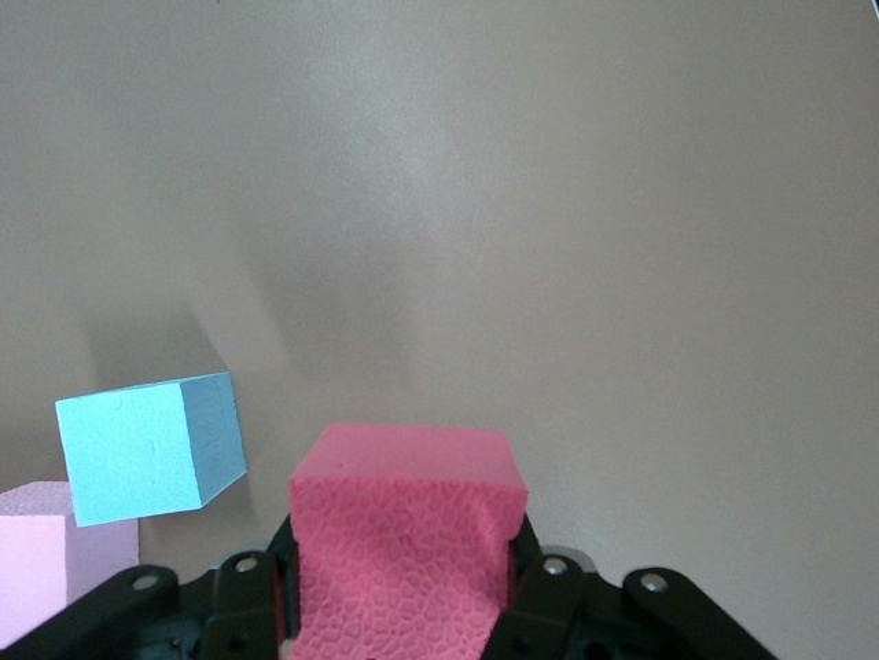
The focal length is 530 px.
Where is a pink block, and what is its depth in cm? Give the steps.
Location: (409, 512)
Endpoints: (298, 541), (507, 541)
Apparent span = 507 - 298 = 209 px
Real span ≈ 5.1 cm
Depth = focal length × real span / apparent span = 530 × 5.1 / 209 = 12.9 cm
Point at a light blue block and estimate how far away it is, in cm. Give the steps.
Location: (151, 450)
Endpoints: (142, 386), (163, 513)
Apparent span = √((163 - 142)² + (513 - 386)²) = 129 px
Real span ≈ 6.0 cm
Depth = focal length × real span / apparent span = 530 × 6.0 / 129 = 24.7 cm
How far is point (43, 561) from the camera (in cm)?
24.6
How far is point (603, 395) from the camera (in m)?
0.309
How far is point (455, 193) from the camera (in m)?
0.303
